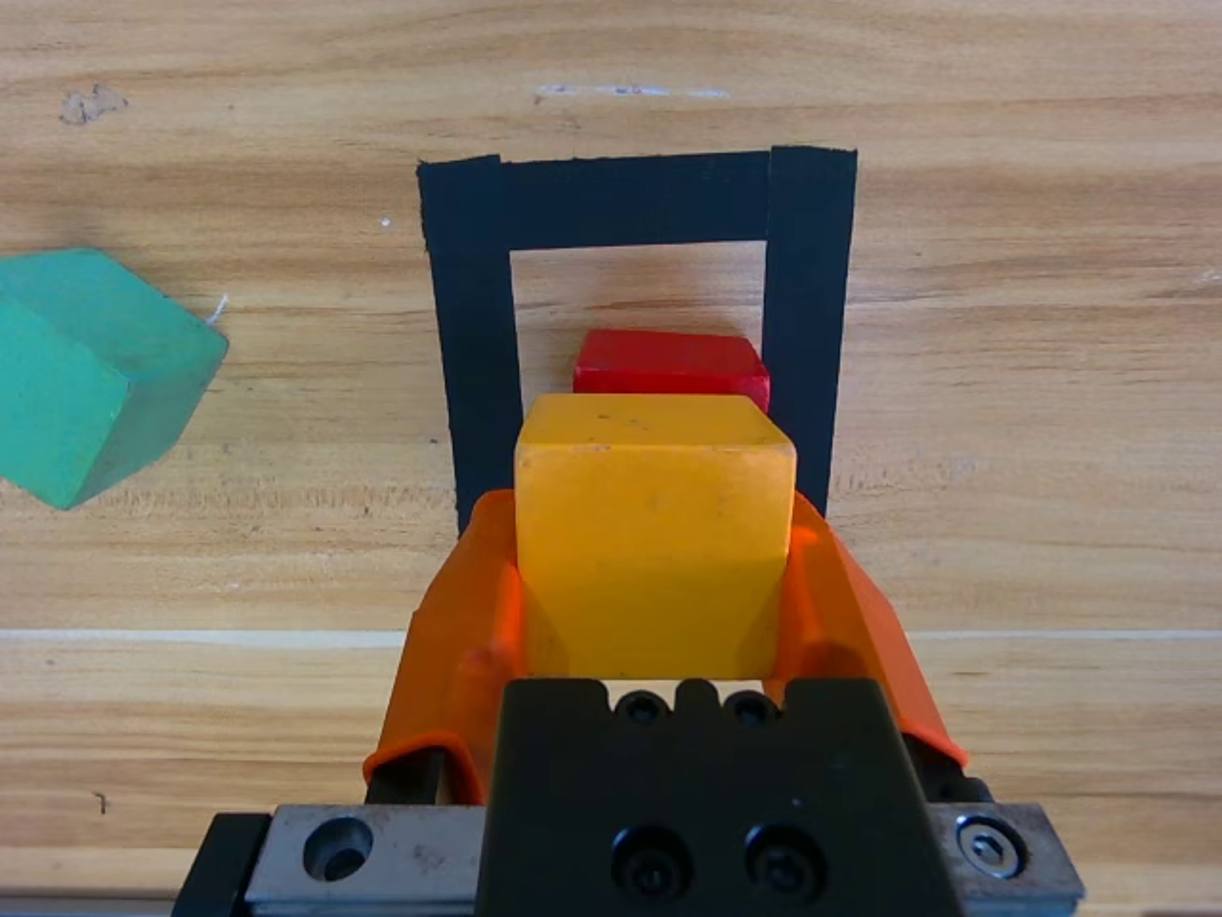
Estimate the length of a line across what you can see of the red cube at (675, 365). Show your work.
Actual span ≈ 4.0 cm
Opposite edges: (579, 356), (767, 375)
Apparent span = √((767 - 579)² + (375 - 356)²) = 189 px
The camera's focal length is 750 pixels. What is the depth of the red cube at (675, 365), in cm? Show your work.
Depth = focal length · actual span / apparent span = 750 · 4.0 / 189 = 15.9 cm
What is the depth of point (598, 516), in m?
0.112
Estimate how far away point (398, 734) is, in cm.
8.8
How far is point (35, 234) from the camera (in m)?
0.187
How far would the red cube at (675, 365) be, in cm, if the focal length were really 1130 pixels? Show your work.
Depth = focal length · actual span / apparent span = 1130 · 4.0 / 189 = 23.9 cm
